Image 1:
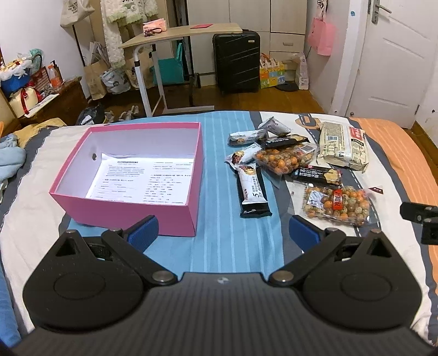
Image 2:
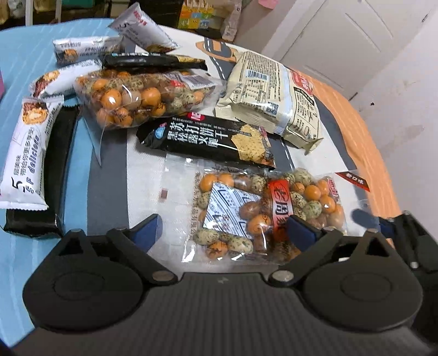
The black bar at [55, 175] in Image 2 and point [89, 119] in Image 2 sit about 5.9 centimetres from each other.
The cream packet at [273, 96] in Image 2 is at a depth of 23.1 centimetres.
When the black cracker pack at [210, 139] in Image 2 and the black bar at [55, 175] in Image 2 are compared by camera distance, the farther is the black cracker pack.
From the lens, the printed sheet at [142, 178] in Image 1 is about 46.0 centimetres away.
